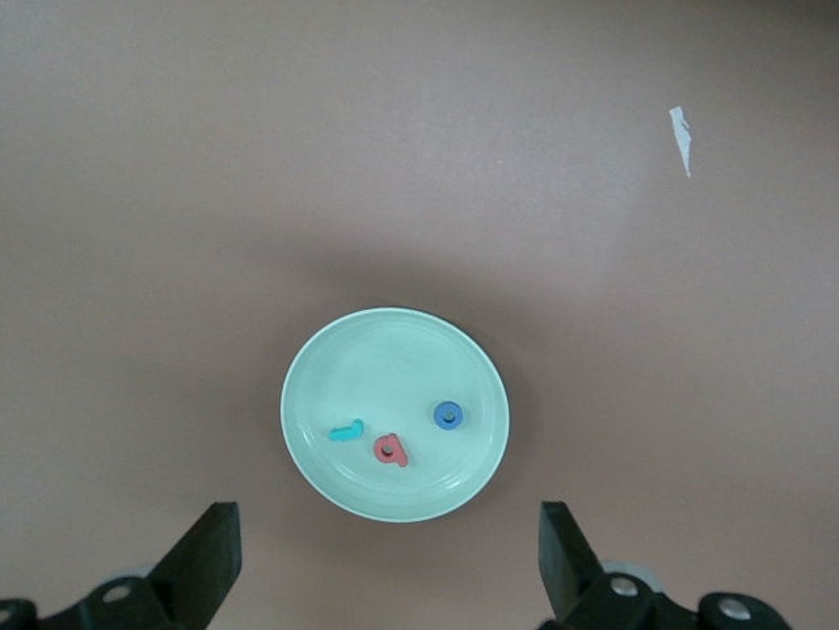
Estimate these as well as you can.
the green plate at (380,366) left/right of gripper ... left
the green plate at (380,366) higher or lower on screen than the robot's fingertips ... higher
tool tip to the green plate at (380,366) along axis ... 289 mm
